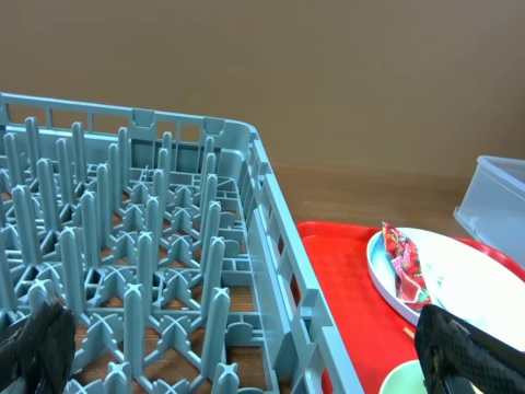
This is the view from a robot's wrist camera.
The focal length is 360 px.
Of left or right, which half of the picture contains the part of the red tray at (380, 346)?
right
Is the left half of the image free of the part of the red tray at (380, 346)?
yes
